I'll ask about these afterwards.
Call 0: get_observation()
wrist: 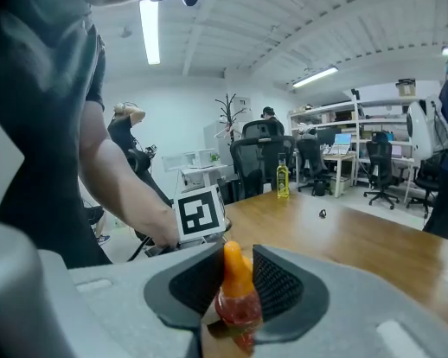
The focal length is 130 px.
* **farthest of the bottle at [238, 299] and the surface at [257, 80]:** The surface at [257, 80]
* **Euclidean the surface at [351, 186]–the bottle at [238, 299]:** 11 feet
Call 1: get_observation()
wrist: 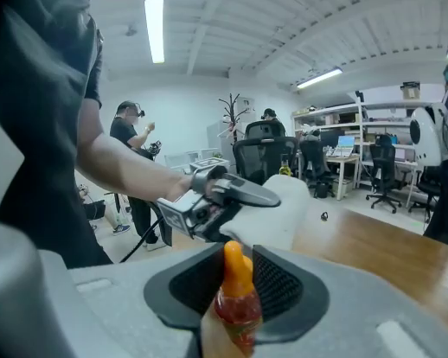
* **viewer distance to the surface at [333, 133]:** 7 feet
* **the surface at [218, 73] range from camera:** 8 feet
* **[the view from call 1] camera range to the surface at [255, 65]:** 8 feet
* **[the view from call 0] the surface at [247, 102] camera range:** 9 feet
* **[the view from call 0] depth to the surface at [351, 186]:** 7 feet
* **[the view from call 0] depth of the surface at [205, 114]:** 8 feet
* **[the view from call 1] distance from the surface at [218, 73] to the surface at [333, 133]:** 9 feet
